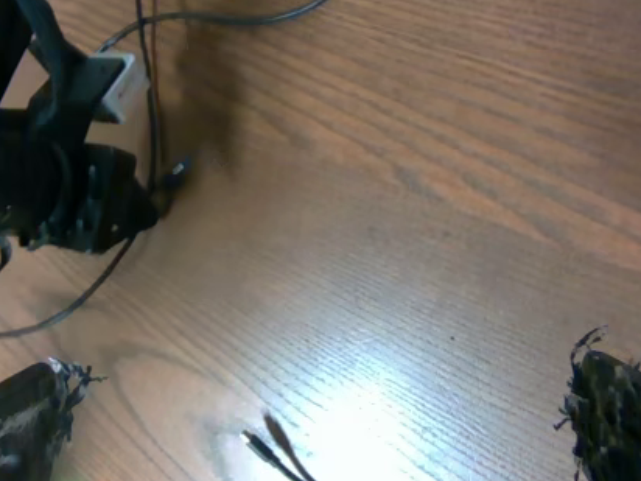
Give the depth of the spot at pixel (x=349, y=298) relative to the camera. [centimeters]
about 33.6 centimetres

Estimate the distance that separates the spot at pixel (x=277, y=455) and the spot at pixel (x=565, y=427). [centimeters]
about 18.4 centimetres

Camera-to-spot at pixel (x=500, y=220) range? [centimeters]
about 30.2 centimetres

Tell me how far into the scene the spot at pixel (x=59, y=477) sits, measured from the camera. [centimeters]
about 43.0 centimetres

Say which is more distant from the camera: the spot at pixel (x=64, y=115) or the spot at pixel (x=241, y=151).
the spot at pixel (x=241, y=151)

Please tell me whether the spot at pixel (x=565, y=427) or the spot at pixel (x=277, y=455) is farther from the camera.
the spot at pixel (x=277, y=455)

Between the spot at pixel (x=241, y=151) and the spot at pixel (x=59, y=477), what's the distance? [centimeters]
about 32.2 centimetres

